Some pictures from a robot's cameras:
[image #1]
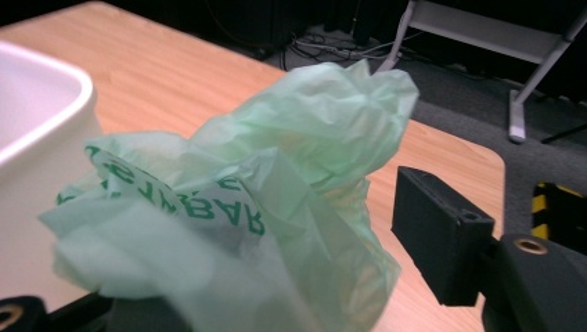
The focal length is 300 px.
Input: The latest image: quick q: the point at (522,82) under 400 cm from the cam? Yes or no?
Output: Yes
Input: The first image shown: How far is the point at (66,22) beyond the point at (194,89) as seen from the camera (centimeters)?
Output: 9.3 cm
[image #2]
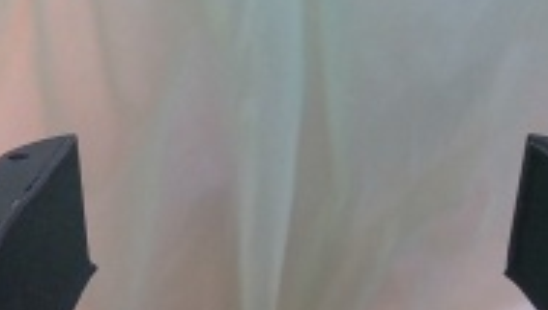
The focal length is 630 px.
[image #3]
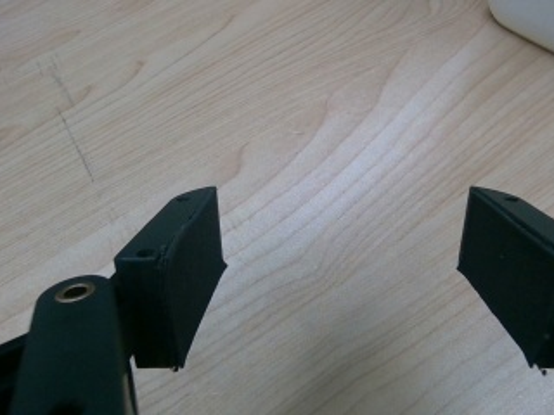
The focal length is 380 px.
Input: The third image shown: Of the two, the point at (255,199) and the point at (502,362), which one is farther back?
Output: The point at (255,199)
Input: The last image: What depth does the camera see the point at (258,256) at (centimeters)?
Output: 16.0 cm
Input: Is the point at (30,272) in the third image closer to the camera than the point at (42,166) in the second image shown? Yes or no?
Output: No
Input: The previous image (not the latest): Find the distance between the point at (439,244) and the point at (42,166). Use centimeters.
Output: 12.6 cm
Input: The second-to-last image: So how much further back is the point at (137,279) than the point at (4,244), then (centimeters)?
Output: 9.3 cm
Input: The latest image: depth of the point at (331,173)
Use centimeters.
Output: 17.4 cm
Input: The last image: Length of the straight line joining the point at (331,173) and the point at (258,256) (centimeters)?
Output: 5.1 cm
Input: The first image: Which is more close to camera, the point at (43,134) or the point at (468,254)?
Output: The point at (468,254)
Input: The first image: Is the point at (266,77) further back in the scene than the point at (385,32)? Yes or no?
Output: No
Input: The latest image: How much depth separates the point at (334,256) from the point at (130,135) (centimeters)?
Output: 5.0 cm
